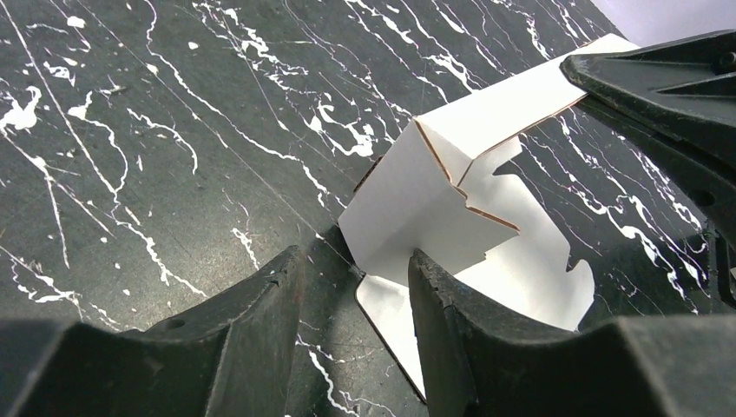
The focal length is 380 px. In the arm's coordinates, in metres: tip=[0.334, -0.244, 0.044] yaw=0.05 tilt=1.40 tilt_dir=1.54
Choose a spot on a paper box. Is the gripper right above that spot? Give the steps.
Paper box: at (433, 203)
Spot straight below the gripper: (326, 279)
Gap right in the picture ~ 0.007 m
Gap up in the picture ~ 0.004 m
Picture right, in the arm's axes = (cos(yaw), sin(yaw)) = (cos(0.05), sin(0.05)) = (0.999, 0.050)
Picture up, in the arm's axes = (-sin(yaw), cos(yaw)) = (-0.050, 0.999)
Move = gap right * picture right + gap up * picture up = 0.007 * (0.999, 0.050) + 0.004 * (-0.050, 0.999) = (0.007, 0.004) m
Target = tip + move = (0.334, -0.244) + (0.007, 0.004) = (0.341, -0.240) m
Length of the move = sqrt(0.007**2 + 0.004**2) = 0.008 m
Lined up (within 0.02 m)? 0.008 < 0.02, so yes
